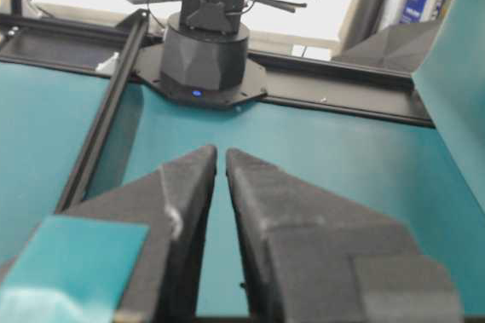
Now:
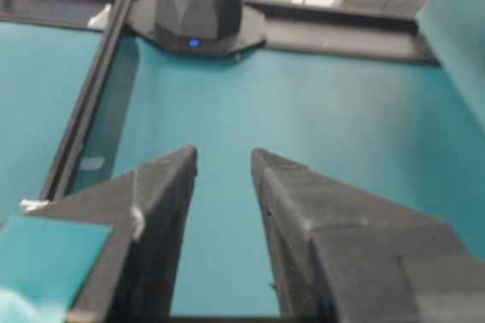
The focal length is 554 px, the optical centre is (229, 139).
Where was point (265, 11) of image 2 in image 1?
[266, 65]
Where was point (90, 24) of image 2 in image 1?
[98, 69]
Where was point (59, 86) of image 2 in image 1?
[65, 130]
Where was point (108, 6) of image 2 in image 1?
[117, 52]
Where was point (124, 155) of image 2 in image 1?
hidden
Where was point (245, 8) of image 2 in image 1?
[247, 61]
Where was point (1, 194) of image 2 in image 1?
[3, 236]
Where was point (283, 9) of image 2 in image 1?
[283, 62]
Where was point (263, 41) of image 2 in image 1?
[264, 94]
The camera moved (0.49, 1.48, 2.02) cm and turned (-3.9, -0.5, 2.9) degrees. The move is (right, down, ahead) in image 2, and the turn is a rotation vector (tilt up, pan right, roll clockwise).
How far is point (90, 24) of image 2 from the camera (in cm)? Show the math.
Match in image 1: (98, 69)
Lens distortion: small
Without the rotation = (98, 69) rotated by (3.9, 0.5, -2.9) degrees = (97, 37)
Parallax in y = 37 − 24 = 13 px
Pixels from centre = 37 − 139 = -102 px
Depth = (focal length × move down − pixels from centre × move ahead) / parallax = (554 × 1.48 − (-102) × 2.02) / 13 = (819.92 − (-206.04)) / 13 = 1025.96 / 13 = 78.9 cm
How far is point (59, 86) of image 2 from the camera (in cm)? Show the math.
Match in image 1: (65, 130)
Lens distortion: small
Without the rotation = (65, 130) rotated by (3.9, 0.5, -2.9) degrees = (69, 100)
Parallax in y = 100 − 86 = 14 px
Pixels from centre = 100 − 139 = -39 px
Depth = (focal length × move down − pixels from centre × move ahead) / parallax = (554 × 1.48 − (-39) × 2.02) / 14 = (819.92 − (-78.78)) / 14 = 898.7 / 14 = 64.2 cm
